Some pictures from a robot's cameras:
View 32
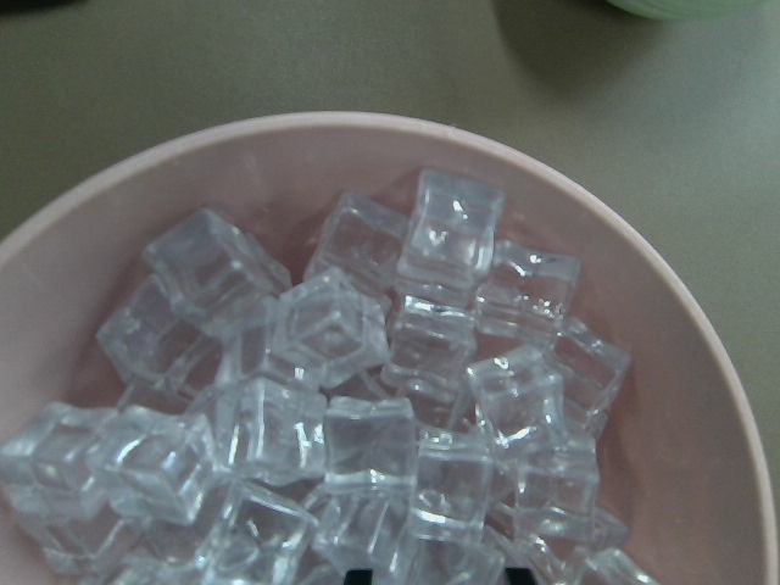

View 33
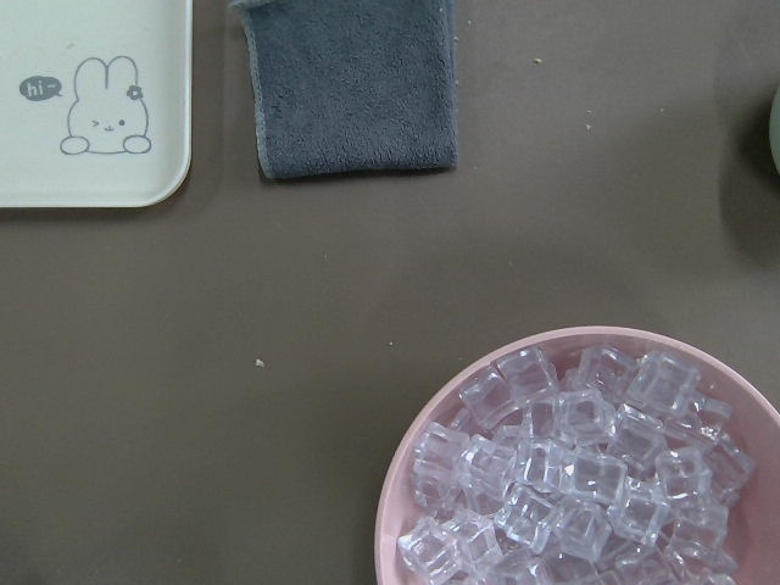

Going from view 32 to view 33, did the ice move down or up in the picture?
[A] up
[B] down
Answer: [B] down
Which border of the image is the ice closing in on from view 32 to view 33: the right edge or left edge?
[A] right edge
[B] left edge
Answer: [A] right edge
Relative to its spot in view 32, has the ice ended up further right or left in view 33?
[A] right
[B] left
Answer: [A] right
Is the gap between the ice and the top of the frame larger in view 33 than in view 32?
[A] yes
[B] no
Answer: [A] yes
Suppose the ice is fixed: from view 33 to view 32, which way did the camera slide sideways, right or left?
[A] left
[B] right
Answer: [B] right
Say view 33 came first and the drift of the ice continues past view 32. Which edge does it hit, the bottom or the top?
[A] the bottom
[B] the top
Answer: [B] the top
